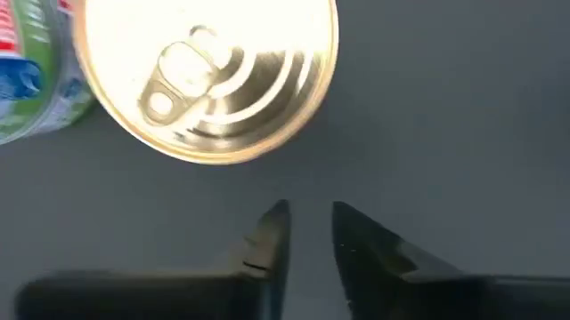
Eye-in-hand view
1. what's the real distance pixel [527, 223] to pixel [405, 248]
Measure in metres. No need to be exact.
0.15
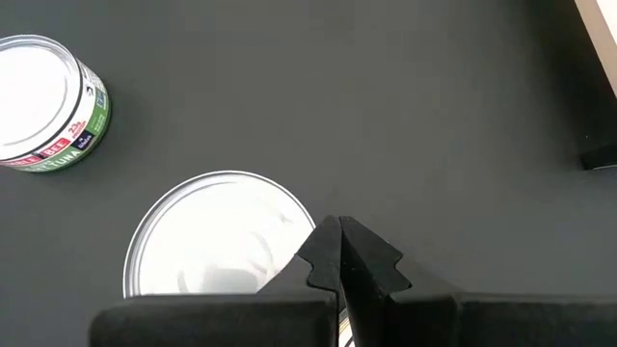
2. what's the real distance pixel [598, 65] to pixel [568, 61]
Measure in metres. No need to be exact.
0.02
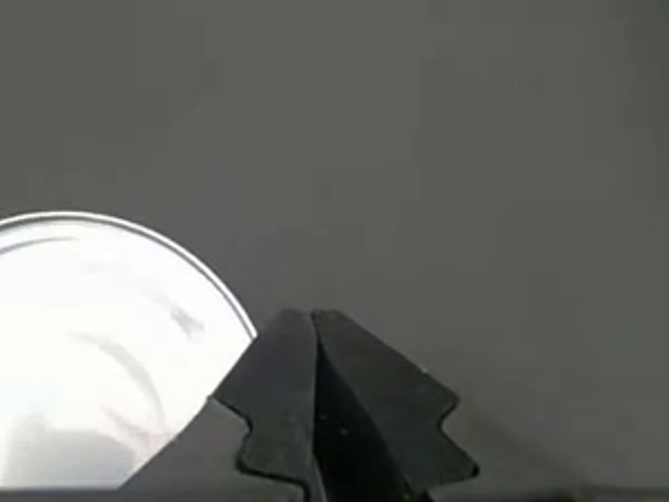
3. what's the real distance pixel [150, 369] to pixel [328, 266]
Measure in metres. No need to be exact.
0.08
